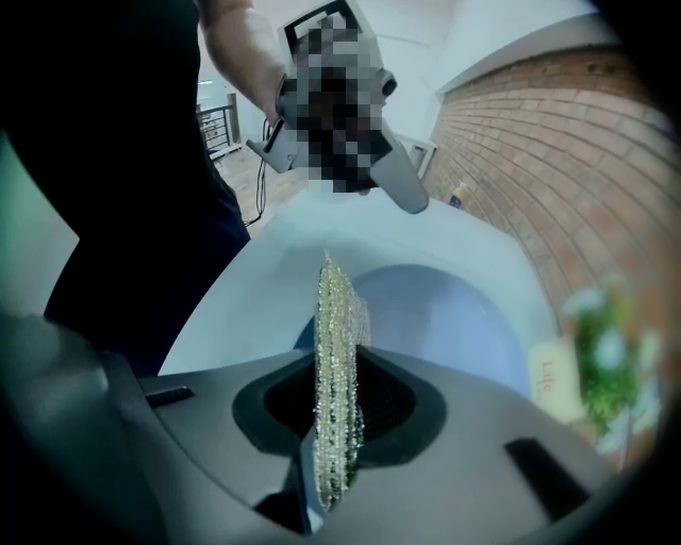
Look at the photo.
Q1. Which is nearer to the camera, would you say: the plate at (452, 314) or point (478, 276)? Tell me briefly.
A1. The plate at (452, 314) is closest.

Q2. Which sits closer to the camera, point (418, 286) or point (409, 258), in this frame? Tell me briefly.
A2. Point (418, 286) is in front.

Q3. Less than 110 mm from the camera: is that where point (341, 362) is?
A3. yes

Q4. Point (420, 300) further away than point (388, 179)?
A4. yes

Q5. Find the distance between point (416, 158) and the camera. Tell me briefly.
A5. Around 1638 mm.

